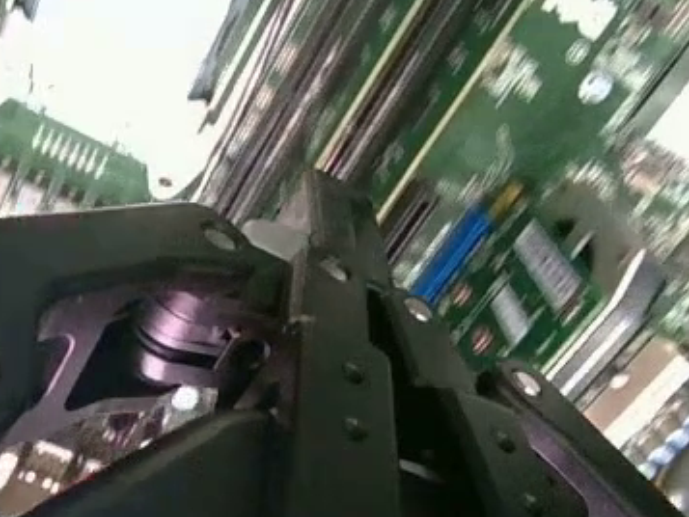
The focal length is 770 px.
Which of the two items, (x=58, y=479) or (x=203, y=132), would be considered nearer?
(x=203, y=132)

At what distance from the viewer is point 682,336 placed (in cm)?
26.1

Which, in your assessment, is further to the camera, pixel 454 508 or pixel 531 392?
pixel 531 392

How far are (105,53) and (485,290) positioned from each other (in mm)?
119

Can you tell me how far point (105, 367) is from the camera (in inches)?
4.24

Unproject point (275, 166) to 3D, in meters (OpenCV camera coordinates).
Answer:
(-0.020, -0.027, 0.221)

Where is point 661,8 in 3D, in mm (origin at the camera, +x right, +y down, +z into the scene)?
(83, -66, 209)

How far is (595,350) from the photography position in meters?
0.176

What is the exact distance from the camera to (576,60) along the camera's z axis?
0.215 m

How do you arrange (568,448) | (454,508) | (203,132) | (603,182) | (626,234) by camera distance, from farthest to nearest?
(603,182) → (203,132) → (626,234) → (568,448) → (454,508)

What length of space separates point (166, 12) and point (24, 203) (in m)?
0.073

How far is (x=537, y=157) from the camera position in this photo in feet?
0.747

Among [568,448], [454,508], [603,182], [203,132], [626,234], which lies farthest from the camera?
[603,182]

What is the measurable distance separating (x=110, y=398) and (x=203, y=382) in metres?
0.015

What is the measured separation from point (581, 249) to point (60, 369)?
0.131 m

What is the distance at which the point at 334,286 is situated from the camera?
127 mm

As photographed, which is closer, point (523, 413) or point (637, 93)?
point (523, 413)

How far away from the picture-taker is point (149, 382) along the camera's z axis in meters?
0.110

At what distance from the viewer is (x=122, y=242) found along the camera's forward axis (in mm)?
105

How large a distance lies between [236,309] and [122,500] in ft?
0.171

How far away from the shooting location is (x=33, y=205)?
0.720 ft

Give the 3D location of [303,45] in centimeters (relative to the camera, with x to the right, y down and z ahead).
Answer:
(-1.1, -5.7, 20.4)

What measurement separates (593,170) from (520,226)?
0.123 ft
